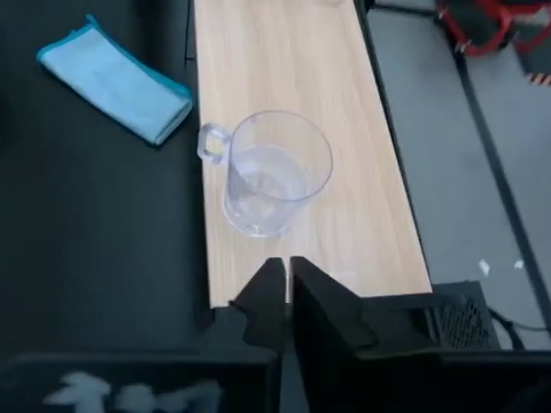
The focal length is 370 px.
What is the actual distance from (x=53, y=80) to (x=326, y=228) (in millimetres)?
450

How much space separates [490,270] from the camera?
144.3cm

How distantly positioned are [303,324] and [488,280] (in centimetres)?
157.6

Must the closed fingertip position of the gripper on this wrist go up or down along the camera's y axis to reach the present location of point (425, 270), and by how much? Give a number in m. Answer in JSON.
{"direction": "down", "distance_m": 0.043}

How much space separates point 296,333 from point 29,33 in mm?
656

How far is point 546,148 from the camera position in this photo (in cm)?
176.7

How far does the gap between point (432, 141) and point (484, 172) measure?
0.255 m

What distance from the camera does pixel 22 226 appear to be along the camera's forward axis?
0.426 m

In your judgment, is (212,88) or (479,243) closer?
(212,88)

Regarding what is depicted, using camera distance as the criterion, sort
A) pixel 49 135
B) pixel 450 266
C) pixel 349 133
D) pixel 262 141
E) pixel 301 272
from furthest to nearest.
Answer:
pixel 450 266
pixel 49 135
pixel 349 133
pixel 262 141
pixel 301 272

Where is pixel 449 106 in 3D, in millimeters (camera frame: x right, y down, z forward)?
(793, -460, 1743)

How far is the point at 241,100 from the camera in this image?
39.4 cm

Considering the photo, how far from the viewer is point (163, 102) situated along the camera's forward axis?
0.529 metres

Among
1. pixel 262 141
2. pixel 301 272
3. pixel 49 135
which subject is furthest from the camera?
pixel 49 135

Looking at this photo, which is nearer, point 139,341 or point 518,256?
point 139,341

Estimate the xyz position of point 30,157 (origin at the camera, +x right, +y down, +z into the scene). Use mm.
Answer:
(-320, -64, 461)

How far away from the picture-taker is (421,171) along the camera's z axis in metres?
1.563

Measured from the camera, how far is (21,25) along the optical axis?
538 mm

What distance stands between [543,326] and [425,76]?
114.9cm

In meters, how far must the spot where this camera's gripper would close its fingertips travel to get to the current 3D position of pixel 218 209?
0.237

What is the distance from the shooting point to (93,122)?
1.645 feet

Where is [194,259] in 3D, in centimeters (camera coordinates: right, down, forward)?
(-10.2, 6.7, 46.1)

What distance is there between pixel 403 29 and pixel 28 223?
1.959m

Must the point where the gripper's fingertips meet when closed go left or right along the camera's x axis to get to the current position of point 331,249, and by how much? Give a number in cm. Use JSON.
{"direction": "right", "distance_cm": 4.8}

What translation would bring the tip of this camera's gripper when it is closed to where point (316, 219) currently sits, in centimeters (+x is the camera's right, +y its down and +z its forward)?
(3.5, -0.5, 24.8)

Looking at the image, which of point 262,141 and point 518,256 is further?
point 518,256

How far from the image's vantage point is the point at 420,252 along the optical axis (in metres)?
0.367
